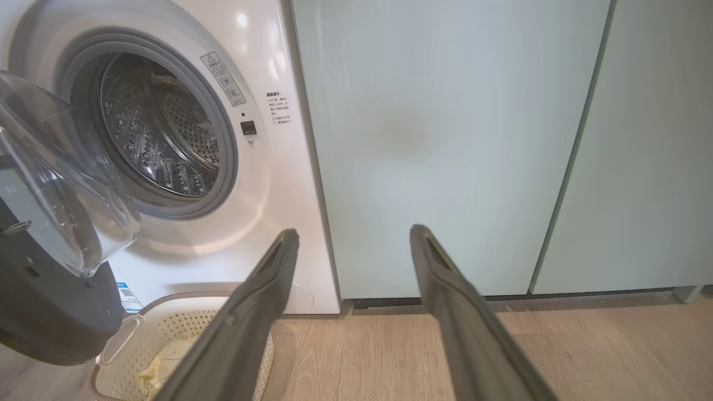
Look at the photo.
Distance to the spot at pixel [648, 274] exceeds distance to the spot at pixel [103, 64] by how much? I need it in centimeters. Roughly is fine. approximately 10 cm
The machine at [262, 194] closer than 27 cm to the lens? no
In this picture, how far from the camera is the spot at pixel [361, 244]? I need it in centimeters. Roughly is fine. approximately 54 cm
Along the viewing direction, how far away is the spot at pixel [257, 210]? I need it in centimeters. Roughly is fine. approximately 53 cm
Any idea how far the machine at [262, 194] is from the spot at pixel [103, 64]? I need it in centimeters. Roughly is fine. approximately 35 cm
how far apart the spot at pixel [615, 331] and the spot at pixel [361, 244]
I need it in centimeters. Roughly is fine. approximately 60 cm
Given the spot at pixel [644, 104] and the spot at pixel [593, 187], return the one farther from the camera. the spot at pixel [593, 187]
